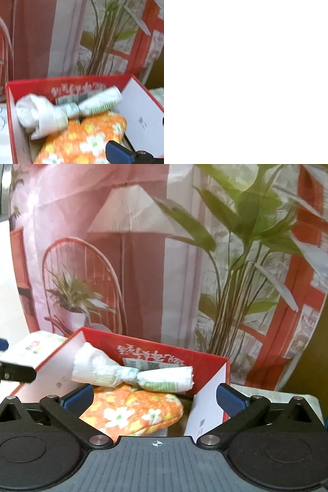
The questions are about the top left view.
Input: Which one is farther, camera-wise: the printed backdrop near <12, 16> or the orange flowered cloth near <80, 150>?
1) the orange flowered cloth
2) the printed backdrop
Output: 2)
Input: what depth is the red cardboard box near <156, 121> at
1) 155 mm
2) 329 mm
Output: 2)
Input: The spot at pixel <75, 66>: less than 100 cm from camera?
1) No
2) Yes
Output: 2)
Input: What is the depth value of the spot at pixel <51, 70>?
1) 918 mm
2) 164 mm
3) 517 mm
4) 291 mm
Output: 3)
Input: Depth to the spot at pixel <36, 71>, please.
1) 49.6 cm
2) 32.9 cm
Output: 1)
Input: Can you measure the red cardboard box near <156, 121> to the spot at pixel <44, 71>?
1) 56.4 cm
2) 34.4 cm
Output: 2)
